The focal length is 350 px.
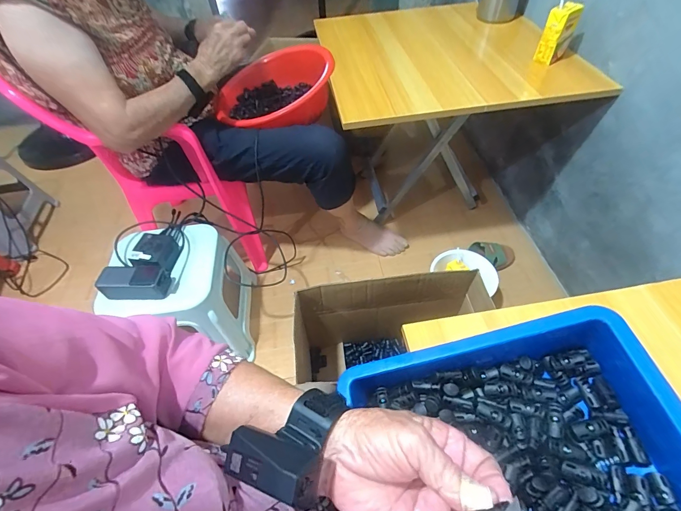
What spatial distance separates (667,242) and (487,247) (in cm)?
43.0

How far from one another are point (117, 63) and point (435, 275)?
76.9 centimetres

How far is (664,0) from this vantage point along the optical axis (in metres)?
0.625

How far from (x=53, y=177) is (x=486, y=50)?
5.837 feet

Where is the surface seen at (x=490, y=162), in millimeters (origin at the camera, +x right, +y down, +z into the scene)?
(581, -359, 1349)

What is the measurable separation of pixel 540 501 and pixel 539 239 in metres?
0.977

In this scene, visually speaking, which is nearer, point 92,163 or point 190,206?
point 190,206

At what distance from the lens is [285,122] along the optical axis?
2.735 feet

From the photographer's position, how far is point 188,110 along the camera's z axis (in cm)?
77.6

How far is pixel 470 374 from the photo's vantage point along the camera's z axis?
327mm

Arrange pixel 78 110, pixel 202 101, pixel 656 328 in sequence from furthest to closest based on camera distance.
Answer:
pixel 202 101 → pixel 78 110 → pixel 656 328

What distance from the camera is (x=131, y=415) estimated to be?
236mm

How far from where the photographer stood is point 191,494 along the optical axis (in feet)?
0.700

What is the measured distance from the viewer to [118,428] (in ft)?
0.741

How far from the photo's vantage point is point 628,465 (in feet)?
0.888

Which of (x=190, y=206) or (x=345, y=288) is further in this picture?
(x=190, y=206)

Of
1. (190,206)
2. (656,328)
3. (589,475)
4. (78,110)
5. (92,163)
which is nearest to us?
(589,475)

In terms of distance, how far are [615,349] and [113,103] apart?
0.839 meters

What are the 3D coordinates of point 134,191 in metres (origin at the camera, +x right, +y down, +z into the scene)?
(-0.548, -0.170, 0.926)

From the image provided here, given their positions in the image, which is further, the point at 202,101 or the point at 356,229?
the point at 356,229

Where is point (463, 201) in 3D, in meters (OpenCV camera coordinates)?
(0.444, -0.196, 1.262)

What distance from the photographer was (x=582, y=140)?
2.831ft

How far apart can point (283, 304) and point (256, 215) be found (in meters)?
0.408
